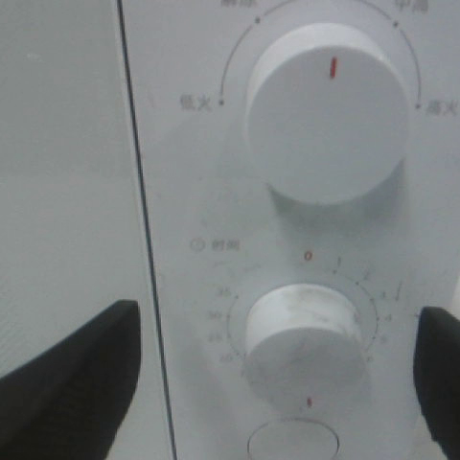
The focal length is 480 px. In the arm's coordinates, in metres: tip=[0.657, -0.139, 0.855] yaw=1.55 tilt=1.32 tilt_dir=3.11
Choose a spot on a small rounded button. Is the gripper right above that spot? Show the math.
Small rounded button: pixel (294, 443)
Going straight down, the gripper lands: below the picture
Gap right in the picture ≈ 0.007 m
Gap up in the picture ≈ 0.018 m
Picture right, in the arm's axes = (cos(yaw), sin(yaw)) = (cos(1.55), sin(1.55)) = (0.021, 1.000)
Picture up, in the arm's axes = (-sin(yaw), cos(yaw)) = (-1.000, 0.021)
Move = gap right × picture right + gap up × picture up = 0.007 × (0.021, 1.000) + 0.018 × (-1.000, 0.021) = (-0.018, 0.007) m
New position = tip + move = (0.657, -0.139) + (-0.018, 0.007) = (0.639, -0.132) m
Length of the move = √((-0.018)² + 0.007²) = 0.019 m
Lined up (within 0.02 m)? 0.019 < 0.02, so yes
